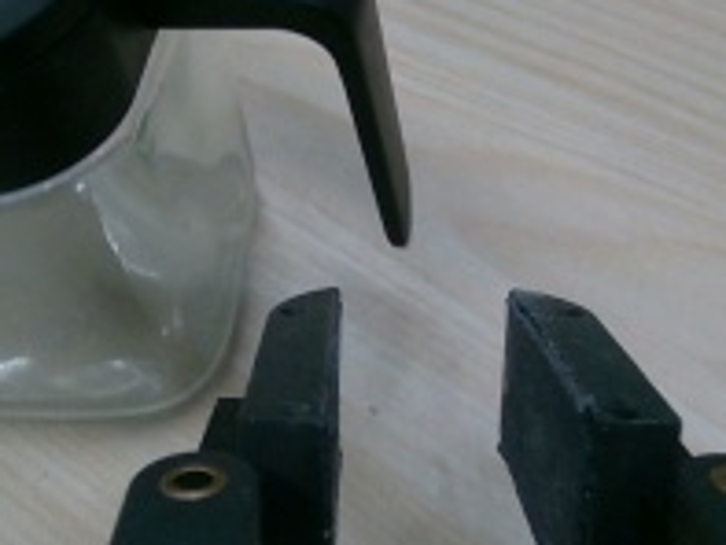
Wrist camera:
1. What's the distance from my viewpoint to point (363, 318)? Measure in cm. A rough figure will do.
It's 16 cm away.
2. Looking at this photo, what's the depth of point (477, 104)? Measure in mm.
Depth: 190 mm.
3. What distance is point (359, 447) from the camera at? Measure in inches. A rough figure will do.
Roughly 6 in from the viewpoint.
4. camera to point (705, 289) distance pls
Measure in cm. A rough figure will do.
16 cm or so.
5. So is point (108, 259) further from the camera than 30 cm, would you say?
no
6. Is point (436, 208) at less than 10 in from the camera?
yes
